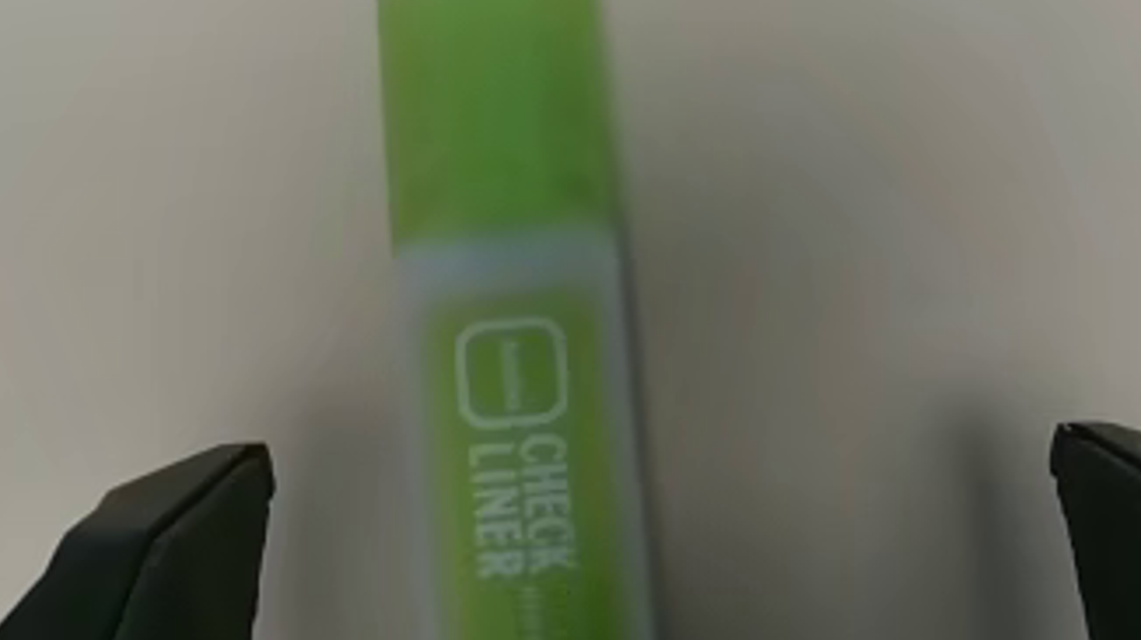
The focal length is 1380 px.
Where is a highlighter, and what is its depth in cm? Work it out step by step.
Position in the image: (537, 463)
Edge pixels: (424, 469), (640, 451)
Size in the image = √((640 - 424)² + (469 - 451)²) = 217 px
Real size ≈ 2.3 cm
Depth = focal length · real size / size in the image = 1380 · 2.3 / 217 = 14.6 cm
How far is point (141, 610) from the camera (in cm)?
9.4
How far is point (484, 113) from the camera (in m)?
0.154
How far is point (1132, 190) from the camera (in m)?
0.152
